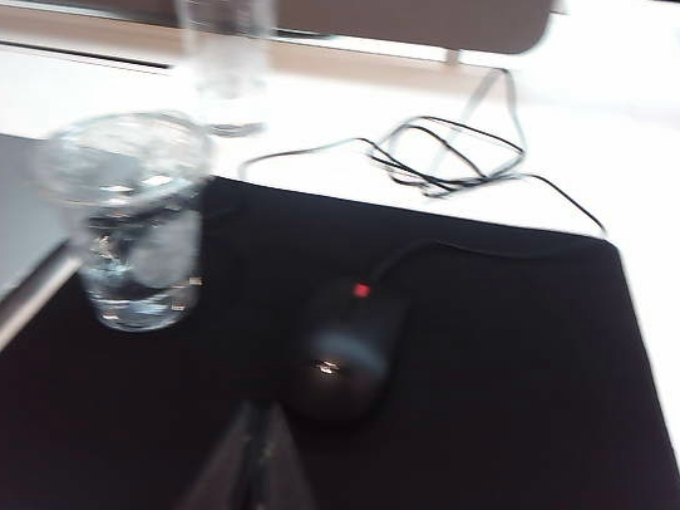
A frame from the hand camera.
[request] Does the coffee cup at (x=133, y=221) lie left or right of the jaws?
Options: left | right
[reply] left
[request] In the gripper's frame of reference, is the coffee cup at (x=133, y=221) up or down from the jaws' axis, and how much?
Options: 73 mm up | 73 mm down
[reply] 73 mm down
